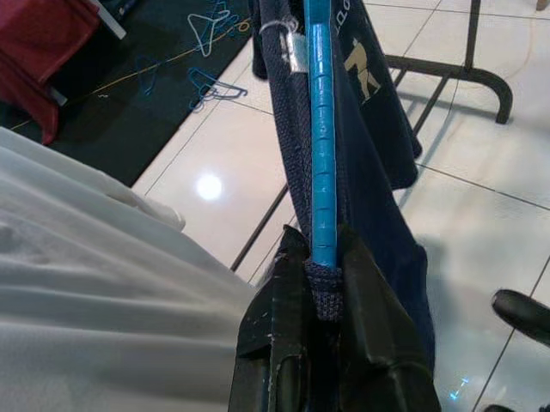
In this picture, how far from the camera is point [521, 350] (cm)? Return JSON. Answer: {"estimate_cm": 66.7}
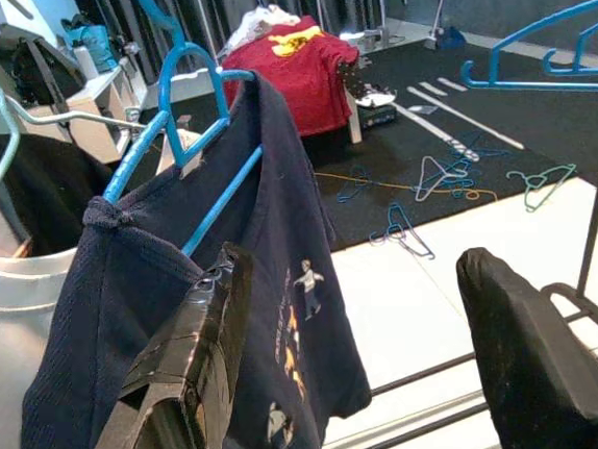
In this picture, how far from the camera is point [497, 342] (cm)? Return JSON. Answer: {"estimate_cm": 8.2}
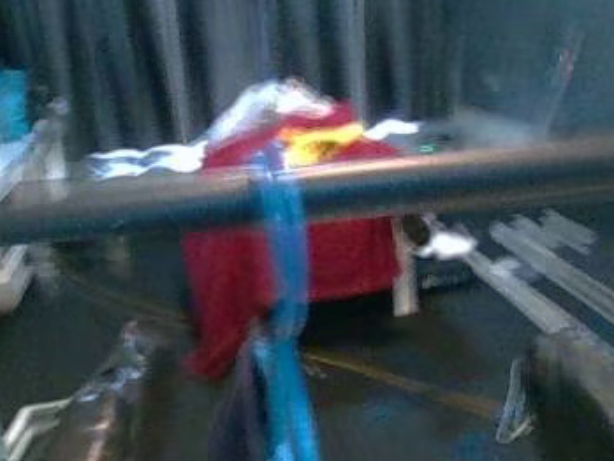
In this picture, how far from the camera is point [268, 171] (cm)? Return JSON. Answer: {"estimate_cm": 24.5}
